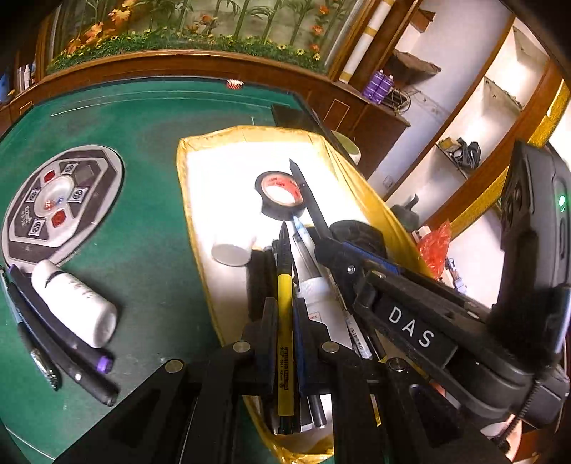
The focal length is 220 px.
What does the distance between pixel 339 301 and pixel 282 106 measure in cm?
40.5

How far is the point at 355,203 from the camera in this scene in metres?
0.248

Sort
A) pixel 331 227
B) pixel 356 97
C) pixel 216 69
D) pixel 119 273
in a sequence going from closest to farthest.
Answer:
pixel 119 273 → pixel 331 227 → pixel 216 69 → pixel 356 97

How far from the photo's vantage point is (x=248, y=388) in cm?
6.5

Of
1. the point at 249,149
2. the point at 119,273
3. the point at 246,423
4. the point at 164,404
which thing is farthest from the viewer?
the point at 249,149

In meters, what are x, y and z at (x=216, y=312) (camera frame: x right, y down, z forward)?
(-0.048, 0.048, 0.149)

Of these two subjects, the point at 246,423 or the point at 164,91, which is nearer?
the point at 246,423

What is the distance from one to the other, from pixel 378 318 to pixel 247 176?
0.195 meters

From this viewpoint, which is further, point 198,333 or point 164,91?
point 164,91

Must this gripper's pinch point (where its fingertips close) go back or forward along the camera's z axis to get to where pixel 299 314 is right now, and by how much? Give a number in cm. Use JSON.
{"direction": "back", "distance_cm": 2.6}

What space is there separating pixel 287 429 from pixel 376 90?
146.6 centimetres

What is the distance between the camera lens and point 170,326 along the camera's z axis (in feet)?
0.443

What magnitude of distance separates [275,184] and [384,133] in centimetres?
136.1

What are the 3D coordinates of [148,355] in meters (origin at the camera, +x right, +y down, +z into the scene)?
(-0.093, 0.075, 0.117)

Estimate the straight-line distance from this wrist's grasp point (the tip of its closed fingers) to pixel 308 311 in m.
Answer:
0.025

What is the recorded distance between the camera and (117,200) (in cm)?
16.9

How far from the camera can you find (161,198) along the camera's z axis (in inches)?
7.42

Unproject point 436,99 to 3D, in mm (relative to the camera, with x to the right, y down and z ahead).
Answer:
(991, -940, 900)

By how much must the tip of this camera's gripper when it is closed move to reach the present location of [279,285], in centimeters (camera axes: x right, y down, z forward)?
(-0.1, -1.1, 0.1)

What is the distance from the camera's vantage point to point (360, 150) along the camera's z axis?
51.85 inches

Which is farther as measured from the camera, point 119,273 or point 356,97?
point 356,97

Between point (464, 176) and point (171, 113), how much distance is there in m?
1.233

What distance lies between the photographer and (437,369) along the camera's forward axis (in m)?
0.047

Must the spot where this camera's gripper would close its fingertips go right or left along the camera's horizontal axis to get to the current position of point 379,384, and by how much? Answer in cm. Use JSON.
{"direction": "right", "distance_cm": 3.6}

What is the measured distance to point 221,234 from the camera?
0.511 feet

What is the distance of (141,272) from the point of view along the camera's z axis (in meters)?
0.147

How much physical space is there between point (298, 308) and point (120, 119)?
38.3 cm
